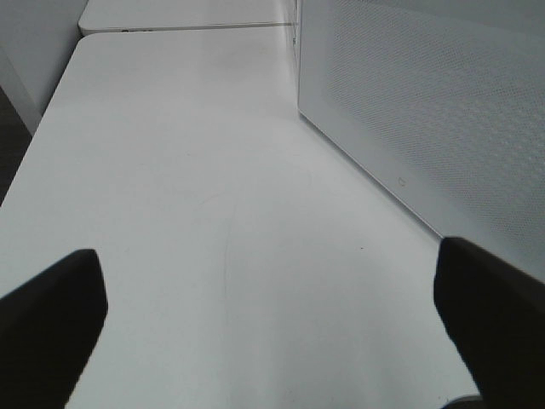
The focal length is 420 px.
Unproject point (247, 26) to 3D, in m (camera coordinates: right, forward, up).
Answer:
(-0.040, 0.717, 0.270)

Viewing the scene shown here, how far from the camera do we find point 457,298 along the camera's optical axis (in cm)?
11.0

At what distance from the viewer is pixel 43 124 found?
0.565 meters

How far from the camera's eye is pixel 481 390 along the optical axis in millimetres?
103

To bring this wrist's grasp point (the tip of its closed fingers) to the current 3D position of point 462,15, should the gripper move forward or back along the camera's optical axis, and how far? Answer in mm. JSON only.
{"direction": "forward", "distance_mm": 168}

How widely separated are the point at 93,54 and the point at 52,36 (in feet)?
0.199

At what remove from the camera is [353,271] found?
1.311ft

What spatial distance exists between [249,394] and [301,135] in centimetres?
30.8

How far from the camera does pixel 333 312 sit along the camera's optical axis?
373 mm

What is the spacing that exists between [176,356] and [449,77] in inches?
12.26

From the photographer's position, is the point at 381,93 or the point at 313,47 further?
the point at 313,47

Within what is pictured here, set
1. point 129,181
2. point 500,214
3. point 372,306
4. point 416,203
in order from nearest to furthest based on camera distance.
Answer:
point 500,214
point 372,306
point 416,203
point 129,181

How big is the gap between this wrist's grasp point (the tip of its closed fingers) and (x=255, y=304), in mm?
271

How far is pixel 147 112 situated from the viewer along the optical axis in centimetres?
57.3

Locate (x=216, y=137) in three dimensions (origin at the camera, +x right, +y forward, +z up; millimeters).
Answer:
(-69, 534, 61)

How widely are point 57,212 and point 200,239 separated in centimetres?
16.5

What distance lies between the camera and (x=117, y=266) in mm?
414

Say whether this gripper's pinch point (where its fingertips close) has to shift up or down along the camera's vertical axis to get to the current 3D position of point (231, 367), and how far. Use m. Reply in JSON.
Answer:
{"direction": "down", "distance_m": 0.117}

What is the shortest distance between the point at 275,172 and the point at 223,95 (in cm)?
16.9

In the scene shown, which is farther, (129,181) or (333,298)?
(129,181)

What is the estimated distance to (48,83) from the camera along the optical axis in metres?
0.625

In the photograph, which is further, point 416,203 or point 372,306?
point 416,203

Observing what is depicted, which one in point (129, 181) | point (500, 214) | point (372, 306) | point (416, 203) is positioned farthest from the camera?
point (129, 181)

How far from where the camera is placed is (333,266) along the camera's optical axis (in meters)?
0.404

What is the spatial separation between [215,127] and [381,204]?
0.770 feet

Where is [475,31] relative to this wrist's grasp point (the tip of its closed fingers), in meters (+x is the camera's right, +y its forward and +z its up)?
(0.138, 0.165, 0.135)

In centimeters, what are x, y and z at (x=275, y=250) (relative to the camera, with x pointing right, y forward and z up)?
(0.4, 41.8, -6.5)
